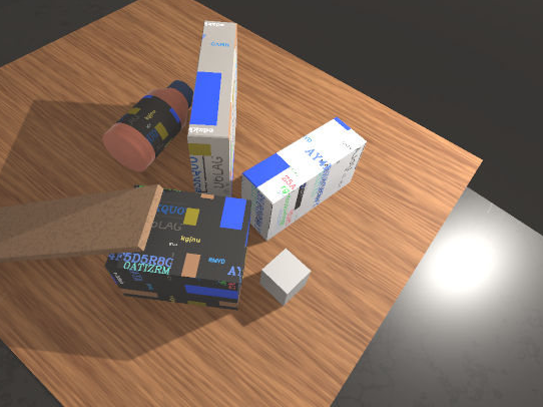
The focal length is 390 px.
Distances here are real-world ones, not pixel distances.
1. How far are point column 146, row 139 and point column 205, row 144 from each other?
10.4 cm.
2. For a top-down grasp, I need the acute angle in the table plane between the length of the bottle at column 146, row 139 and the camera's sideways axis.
63°.
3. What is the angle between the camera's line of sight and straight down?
34°.
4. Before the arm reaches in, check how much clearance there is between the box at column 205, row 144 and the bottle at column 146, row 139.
1.4 cm.
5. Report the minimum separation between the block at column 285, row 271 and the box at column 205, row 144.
6.6 cm.
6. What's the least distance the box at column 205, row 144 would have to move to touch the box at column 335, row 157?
1.0 cm.
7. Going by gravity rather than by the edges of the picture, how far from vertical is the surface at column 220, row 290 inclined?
0°.
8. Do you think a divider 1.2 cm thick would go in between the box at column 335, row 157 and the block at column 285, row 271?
Yes.
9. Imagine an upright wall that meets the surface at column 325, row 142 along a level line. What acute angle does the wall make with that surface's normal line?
0°.
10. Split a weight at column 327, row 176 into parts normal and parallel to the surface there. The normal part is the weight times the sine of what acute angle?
0°.
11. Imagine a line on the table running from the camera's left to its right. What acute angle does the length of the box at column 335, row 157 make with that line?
40°.
